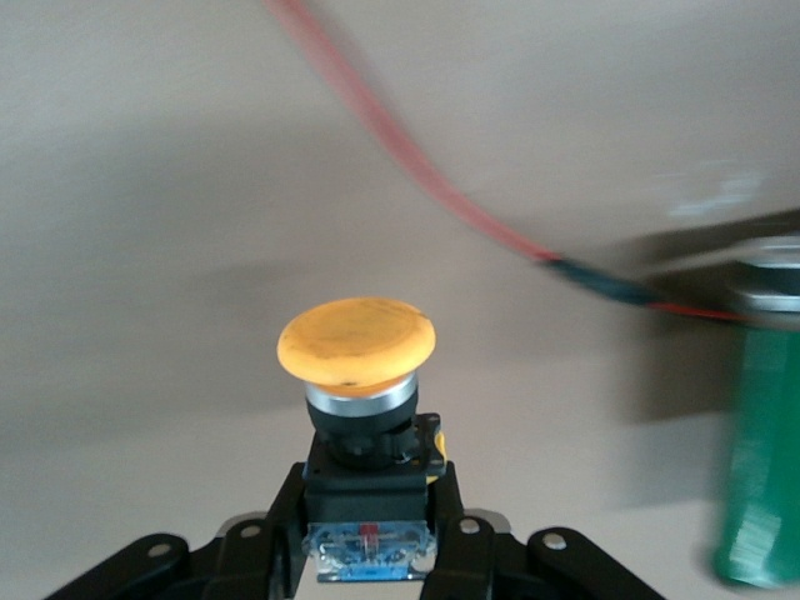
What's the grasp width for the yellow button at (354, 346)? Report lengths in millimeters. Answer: 39 mm
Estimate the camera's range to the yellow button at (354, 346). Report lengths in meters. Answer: 0.115 m
